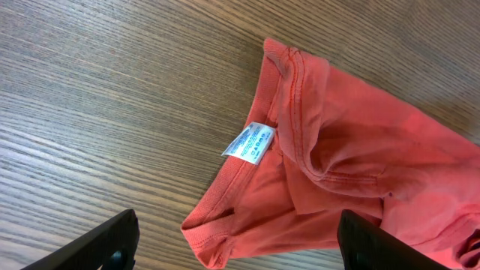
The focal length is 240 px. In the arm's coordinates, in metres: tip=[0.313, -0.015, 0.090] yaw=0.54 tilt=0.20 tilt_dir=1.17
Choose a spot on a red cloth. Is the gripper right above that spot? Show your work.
Red cloth: pixel (362, 157)
Spot straight below the gripper: (217, 135)
Offset right in the image ≈ 0.120 m
Offset up in the image ≈ -0.021 m
Image right, in the arm's axes = (cos(yaw), sin(yaw)) = (cos(0.54), sin(0.54)) = (0.858, 0.514)
Image up, in the arm's axes = (-sin(yaw), cos(yaw)) = (-0.514, 0.858)
Move = offset right × image right + offset up × image up = 0.120 × (0.858, 0.514) + (-0.021) × (-0.514, 0.858) = (0.114, 0.044) m
New position = tip + move = (0.313, -0.015) + (0.114, 0.044) = (0.427, 0.029) m
Distance to move = √(0.114² + 0.044²) = 0.122 m
Lined up (within 0.02 m)? 0.122 ≥ 0.02, so no
